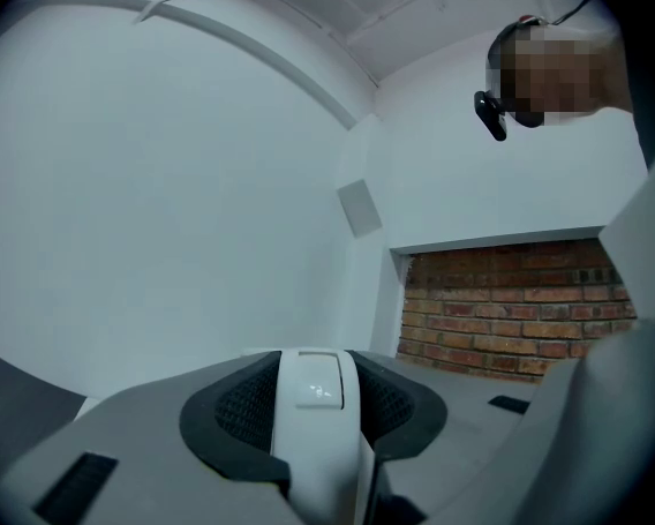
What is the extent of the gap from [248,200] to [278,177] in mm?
145

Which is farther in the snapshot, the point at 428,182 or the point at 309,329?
the point at 428,182

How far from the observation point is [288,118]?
0.58 meters

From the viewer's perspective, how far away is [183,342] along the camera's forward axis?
0.32 metres

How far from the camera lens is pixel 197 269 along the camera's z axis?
1.186 ft

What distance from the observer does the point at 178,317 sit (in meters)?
0.32

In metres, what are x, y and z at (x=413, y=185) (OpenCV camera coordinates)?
(0.376, -0.335, 0.696)

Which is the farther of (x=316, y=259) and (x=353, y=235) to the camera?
(x=353, y=235)

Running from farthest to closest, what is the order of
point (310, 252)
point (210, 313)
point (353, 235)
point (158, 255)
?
point (353, 235)
point (310, 252)
point (210, 313)
point (158, 255)

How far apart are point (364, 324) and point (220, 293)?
1.614 feet

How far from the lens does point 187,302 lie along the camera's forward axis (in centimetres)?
33.7

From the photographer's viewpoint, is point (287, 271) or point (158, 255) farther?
point (287, 271)

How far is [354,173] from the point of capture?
0.67 metres

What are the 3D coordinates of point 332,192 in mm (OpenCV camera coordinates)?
(25, -298, 713)

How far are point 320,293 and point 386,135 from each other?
902mm

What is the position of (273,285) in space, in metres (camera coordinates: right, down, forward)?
(-0.161, 0.070, 0.505)

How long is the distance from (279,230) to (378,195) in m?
0.42

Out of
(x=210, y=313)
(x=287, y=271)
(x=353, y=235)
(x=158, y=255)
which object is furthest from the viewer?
(x=353, y=235)

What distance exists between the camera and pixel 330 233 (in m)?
0.68

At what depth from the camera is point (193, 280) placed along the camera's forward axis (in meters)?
0.35

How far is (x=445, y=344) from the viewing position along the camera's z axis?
55.5 cm

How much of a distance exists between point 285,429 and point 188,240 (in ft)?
1.48

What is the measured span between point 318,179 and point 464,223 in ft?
1.82
